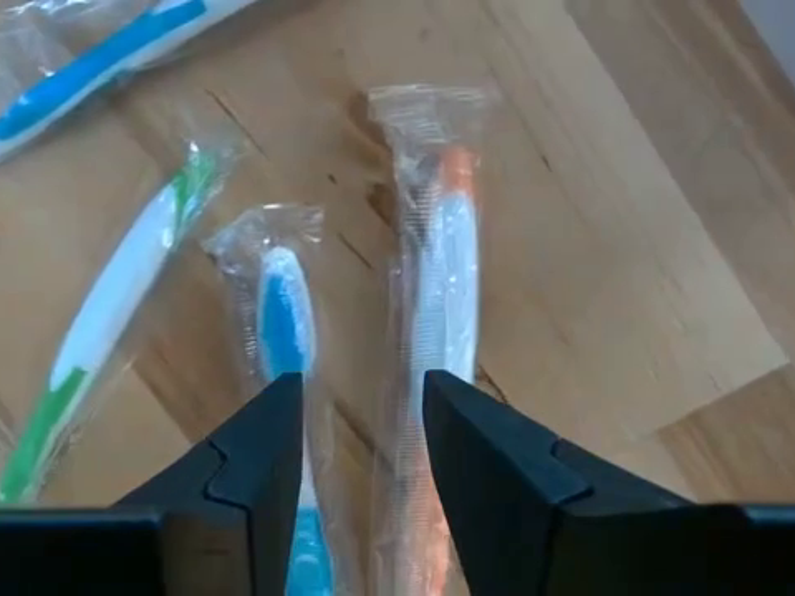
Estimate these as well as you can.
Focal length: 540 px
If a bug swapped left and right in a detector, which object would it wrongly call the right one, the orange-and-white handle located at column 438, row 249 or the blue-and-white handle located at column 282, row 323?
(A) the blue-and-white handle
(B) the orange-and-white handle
(A)
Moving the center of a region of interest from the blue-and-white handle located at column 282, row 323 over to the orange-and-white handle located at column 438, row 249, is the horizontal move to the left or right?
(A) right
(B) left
(A)
